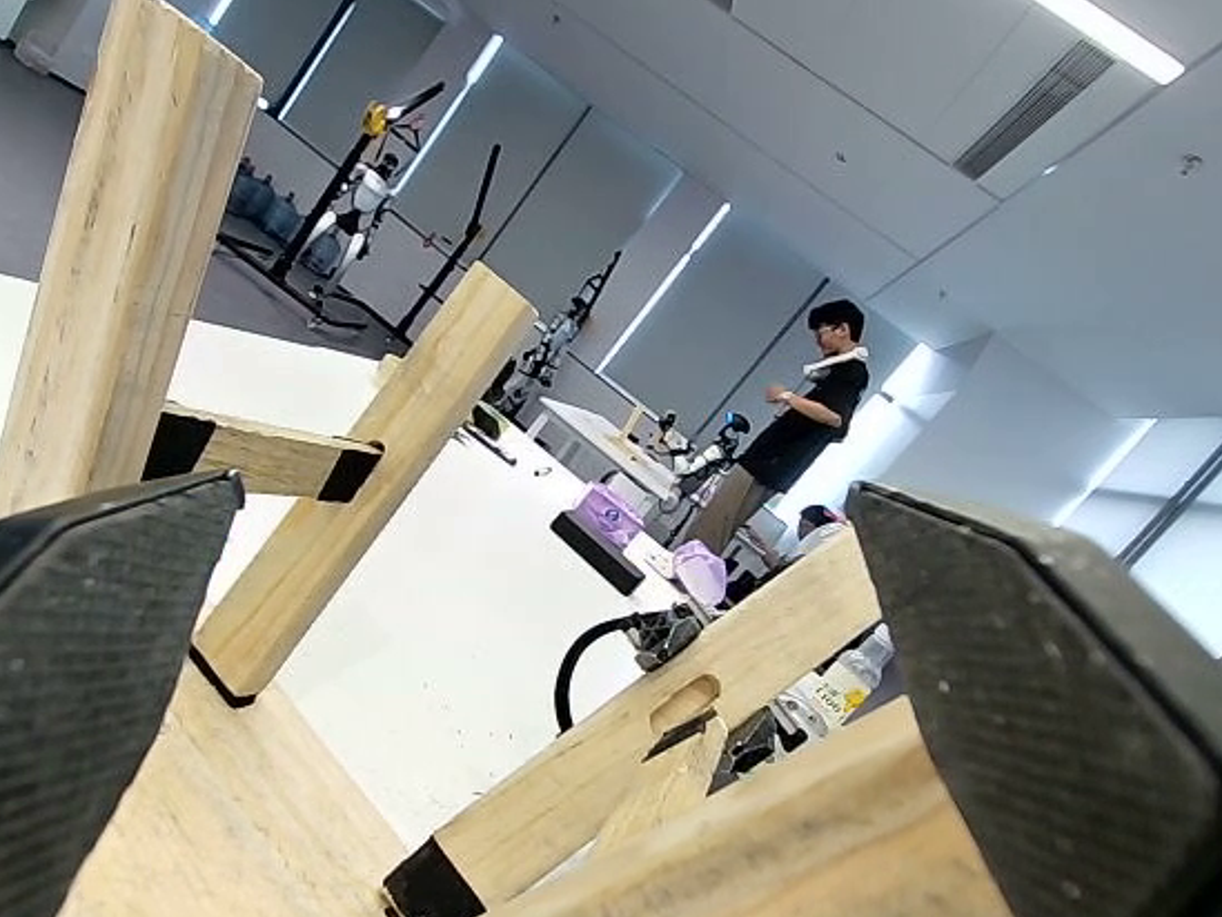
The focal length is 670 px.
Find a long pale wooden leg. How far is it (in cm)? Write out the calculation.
Position in the image: (475, 332)
Opposite edges: (216, 680), (509, 287)
Size in the image = √((509 − 216)² + (680 − 287)²) = 490 px
Physical size ≈ 21.7 cm
Distance = focal length × physical size / size in the image = 670 × 21.7 / 490 = 29.7 cm
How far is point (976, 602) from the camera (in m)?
0.068
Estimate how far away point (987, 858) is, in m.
0.065
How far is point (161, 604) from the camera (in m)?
0.080
